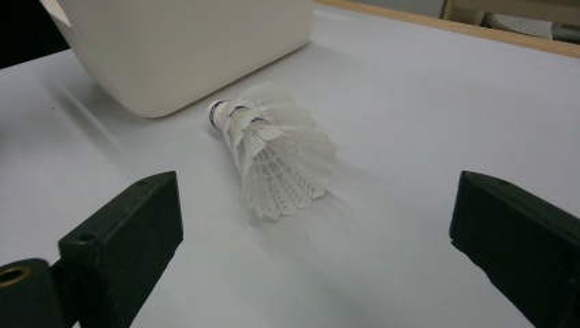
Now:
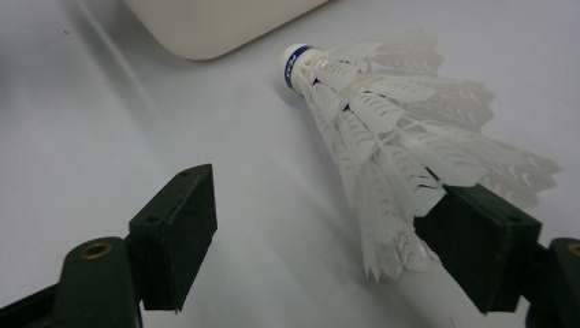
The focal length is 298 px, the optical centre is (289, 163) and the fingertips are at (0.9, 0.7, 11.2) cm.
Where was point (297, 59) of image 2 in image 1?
[216, 108]
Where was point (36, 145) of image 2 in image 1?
[31, 177]
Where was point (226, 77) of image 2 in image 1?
[173, 127]
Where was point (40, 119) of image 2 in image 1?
[33, 162]
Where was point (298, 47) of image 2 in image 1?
[217, 101]
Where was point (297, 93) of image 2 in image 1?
[218, 130]
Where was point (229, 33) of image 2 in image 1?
[175, 98]
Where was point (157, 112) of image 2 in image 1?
[124, 152]
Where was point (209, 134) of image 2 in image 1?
[161, 161]
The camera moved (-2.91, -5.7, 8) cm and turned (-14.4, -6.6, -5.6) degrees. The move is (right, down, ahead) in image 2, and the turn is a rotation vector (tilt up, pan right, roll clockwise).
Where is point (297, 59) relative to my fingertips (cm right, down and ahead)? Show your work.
Same point in image 1: (216, 108)
Lens distortion: small
Without the rotation = (216, 108) rotated by (14.4, 6.6, 5.6) degrees = (257, 21)
Shift in x = 257 - 297 = -40 px
Pixels from centre = 257 - 289 = -32 px
Depth = (focal length * move right - pixels from centre * move ahead) / shift = (298 * (-2.91) - (-32) * 8) / (-40) = (-867.18 - (-256)) / (-40) = -611.18 / (-40) = 15.3 cm
Right of the camera = (x - centre x) * depth / focal length = (297 - 289) * 15.3 / 298 = 0.4 cm
Down from the camera = (y - centre y) * depth / focal length = (59 - 163) * 15.3 / 298 = -5.3 cm
From the fingertips = (right, down, depth) - fingertips = (0.4, -5.3, 15.3) - (0.9, 0.7, 11.2) = (-0.5, -6.0, 4.1) cm
Would the fingertips close on that exact spot? no
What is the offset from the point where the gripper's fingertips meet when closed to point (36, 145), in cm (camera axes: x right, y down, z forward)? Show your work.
Same point in image 1: (31, 177)
Lens distortion: small
Without the rotation = (31, 177) rotated by (14.4, 6.6, 5.6) degrees = (83, 81)
Shift in y = 81 - 145 = -64 px
Pixels from centre = 81 - 163 = -82 px
Depth = (focal length * move down - pixels from centre * move ahead) / shift = (298 * (-5.7) - (-82) * 8) / (-64) = (-1698.6 - (-656)) / (-64) = -1042.6 / (-64) = 16.3 cm
Right of the camera = (x - centre x) * depth / focal length = (36 - 289) * 16.3 / 298 = -13.8 cm
Down from the camera = (y - centre y) * depth / focal length = (145 - 163) * 16.3 / 298 = -1.0 cm
From the fingertips = (right, down, depth) - fingertips = (-13.8, -1.0, 16.3) - (0.9, 0.7, 11.2) = (-14.7, -1.7, 5.1) cm
Would the fingertips close on that exact spot? no
